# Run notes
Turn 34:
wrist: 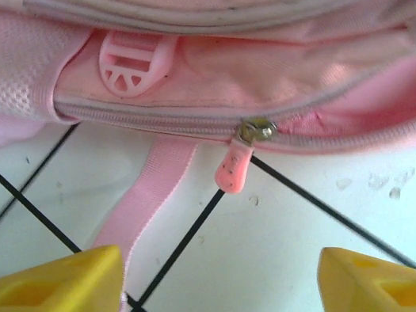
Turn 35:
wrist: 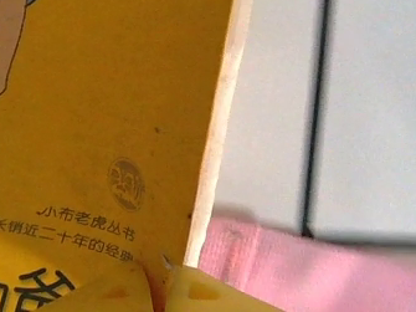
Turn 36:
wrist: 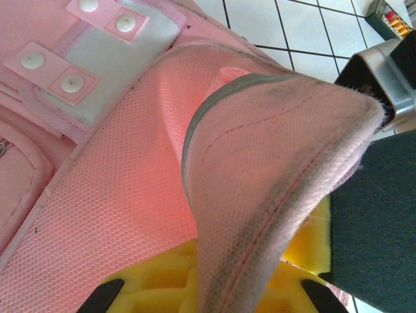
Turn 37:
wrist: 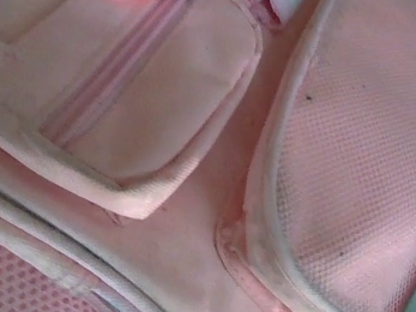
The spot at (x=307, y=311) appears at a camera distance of 160 mm.
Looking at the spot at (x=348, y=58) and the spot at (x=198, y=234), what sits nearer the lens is the spot at (x=198, y=234).
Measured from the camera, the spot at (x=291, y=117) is 174 mm away.
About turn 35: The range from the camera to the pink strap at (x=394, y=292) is 160 mm.
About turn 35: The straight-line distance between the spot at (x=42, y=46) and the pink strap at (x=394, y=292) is 126 mm.
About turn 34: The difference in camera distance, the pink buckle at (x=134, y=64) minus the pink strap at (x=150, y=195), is -36 mm.
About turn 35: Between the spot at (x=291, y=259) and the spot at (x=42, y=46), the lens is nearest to the spot at (x=42, y=46).
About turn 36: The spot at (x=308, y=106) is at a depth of 74 mm.
